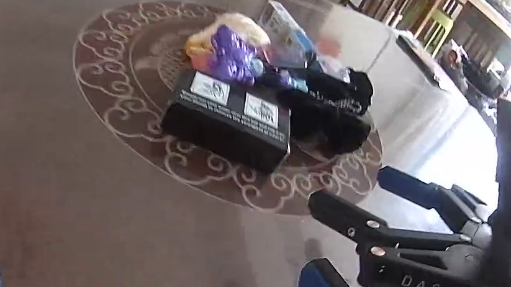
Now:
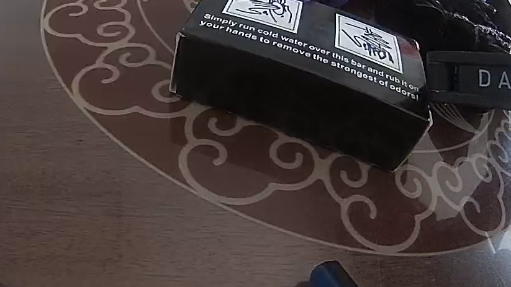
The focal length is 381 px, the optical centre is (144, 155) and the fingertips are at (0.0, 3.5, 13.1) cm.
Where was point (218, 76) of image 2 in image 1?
[184, 124]
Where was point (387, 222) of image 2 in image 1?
[265, 198]
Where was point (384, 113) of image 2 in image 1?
[266, 147]
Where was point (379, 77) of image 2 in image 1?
[265, 129]
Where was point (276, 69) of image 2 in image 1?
[214, 123]
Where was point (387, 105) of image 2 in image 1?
[267, 144]
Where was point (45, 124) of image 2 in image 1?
[93, 138]
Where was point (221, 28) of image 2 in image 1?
[189, 99]
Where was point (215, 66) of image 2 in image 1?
[184, 119]
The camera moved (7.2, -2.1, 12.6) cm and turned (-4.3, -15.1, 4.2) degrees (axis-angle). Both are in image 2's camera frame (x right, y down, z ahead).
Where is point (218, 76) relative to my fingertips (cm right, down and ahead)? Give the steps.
Match in image 1: (184, 124)
Lens distortion: small
With the camera's turn undone = (184, 124) rotated by (4.3, 15.1, -4.2) degrees = (288, 85)
Parallax in x = 288 − 218 = 70 px
Pixels from centre = 288 − 144 = 144 px
Depth = (focal length × move right − pixels from centre × move ahead) ÷ parallax = (381 × 7.2 − 144 × 12.6) ÷ 70 = (2743.2 − 1814.4) ÷ 70 = 928.8 ÷ 70 = 13.3 cm
Right of the camera = (x − centre x) × depth ÷ focal length = (218 − 144) × 13.3 ÷ 381 = 2.6 cm
Down from the camera = (y − centre y) × depth ÷ focal length = (76 − 155) × 13.3 ÷ 381 = -2.8 cm
Offset = (right, down, depth) − fingertips = (2.6, -2.8, 13.3) − (0.0, 3.5, 13.1) = (2.6, -6.3, 0.2) cm
Between the fingers? no
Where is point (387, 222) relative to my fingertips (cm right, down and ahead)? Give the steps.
Match in image 1: (265, 198)
Lens distortion: too large to triangulate
Depth ≈ 11.7 cm
Right of the camera ≈ 8.8 cm
Down from the camera ≈ 2.4 cm
Offset = (right, down, depth) − fingertips = (8.8, 2.4, 11.7) − (0.0, 3.5, 13.1) = (8.8, -1.1, -1.4) cm
Between the fingers? no
